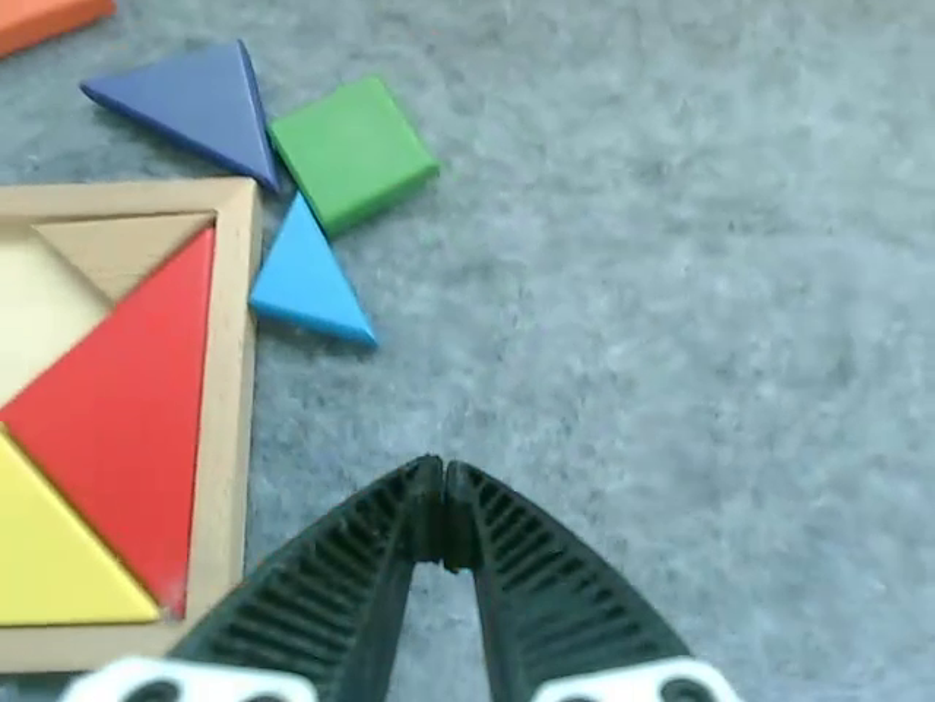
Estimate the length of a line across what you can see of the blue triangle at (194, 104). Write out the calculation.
Real size ~ 3.3 cm
Edge pixels: (176, 142), (226, 42)
Size in pixels = sqrt((226 - 176)**2 + (142 - 42)**2) = 112 px
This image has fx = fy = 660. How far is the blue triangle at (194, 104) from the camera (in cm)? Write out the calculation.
Distance = focal length * real size / size in pixels = 660 * 3.3 / 112 = 19.4 cm
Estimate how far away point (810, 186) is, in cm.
18.2
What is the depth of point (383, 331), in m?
0.172
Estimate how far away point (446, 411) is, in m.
0.165
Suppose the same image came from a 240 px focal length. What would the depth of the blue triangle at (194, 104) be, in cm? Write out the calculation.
Distance = focal length * real size / size in pixels = 240 * 3.3 / 112 = 7.1 cm
